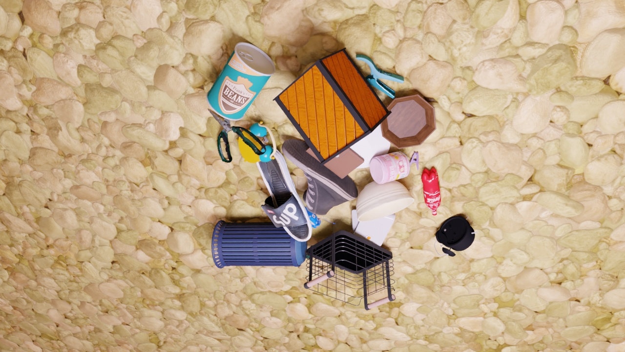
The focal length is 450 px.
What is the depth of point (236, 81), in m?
0.959
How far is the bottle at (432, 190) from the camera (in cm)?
114.5
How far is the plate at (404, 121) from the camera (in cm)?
103.2
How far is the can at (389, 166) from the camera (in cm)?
108.6
